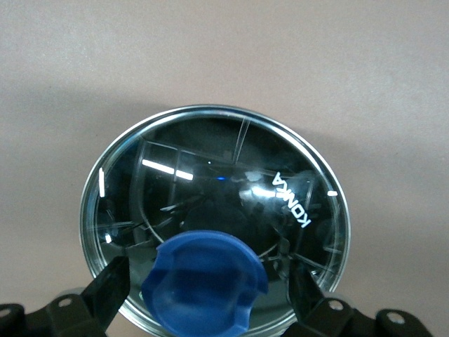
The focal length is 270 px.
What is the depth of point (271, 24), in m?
0.216
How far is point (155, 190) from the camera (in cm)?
20.4
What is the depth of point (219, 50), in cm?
22.3
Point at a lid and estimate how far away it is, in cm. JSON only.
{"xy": [198, 168], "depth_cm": 20.6}
